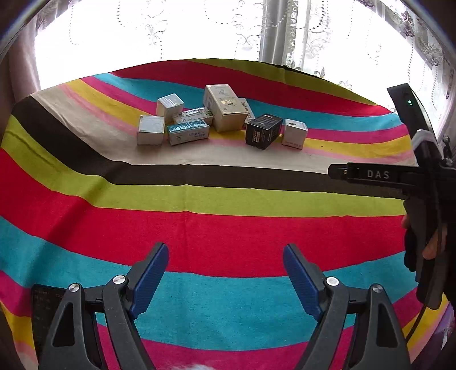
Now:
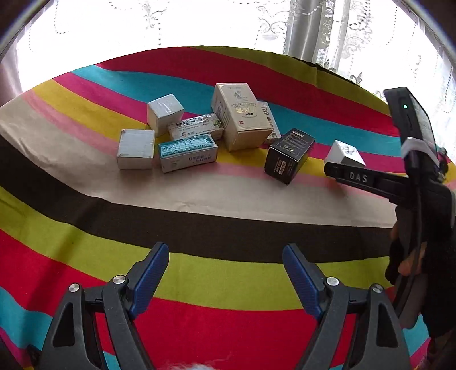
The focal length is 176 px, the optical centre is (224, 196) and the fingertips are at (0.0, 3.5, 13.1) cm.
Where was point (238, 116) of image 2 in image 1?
[222, 105]
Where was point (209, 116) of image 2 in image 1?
[201, 109]
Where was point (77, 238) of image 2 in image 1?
[104, 186]
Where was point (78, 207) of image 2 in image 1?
[106, 166]
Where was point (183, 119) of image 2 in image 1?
[183, 111]
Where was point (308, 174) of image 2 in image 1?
[279, 144]
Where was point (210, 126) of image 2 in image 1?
[203, 115]
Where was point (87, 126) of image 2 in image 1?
[111, 114]
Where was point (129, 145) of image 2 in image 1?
[146, 125]
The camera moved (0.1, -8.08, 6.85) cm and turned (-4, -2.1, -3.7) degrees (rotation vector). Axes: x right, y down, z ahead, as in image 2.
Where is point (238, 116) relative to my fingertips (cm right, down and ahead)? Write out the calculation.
In image 1: (222, 105)
Lens distortion: too large to triangulate
Depth ≈ 20.6 cm
Right of the camera ≈ 1.7 cm
Down from the camera ≈ -10.1 cm
Offset = (right, down, depth) − fingertips = (1.7, -10.1, 20.6) − (0.0, 3.5, 13.1) = (1.7, -13.6, 7.5) cm
Between the fingers? no
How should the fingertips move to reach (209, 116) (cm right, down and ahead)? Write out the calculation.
In image 1: (201, 109)
Lens distortion: too large to triangulate
Depth ≈ 23.3 cm
Right of the camera ≈ -2.2 cm
Down from the camera ≈ -11.4 cm
Offset = (right, down, depth) − fingertips = (-2.2, -11.4, 23.3) − (0.0, 3.5, 13.1) = (-2.2, -14.9, 10.2) cm
Between the fingers? no
